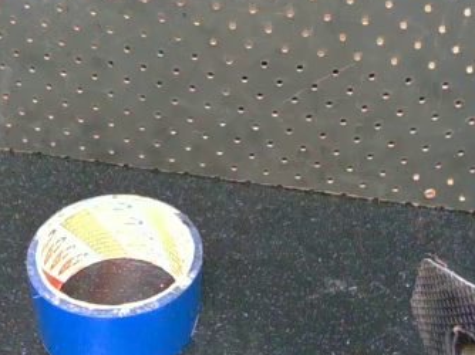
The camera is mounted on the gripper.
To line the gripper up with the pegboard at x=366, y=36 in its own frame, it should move 11.0 centimeters to the right and 2.4 centimeters down.
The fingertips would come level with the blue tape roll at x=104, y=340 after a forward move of 6.9 centimeters.
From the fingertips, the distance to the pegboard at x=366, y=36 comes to 26.8 centimeters.
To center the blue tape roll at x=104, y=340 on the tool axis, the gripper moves 4.6 centimeters to the left and 11.6 centimeters down.
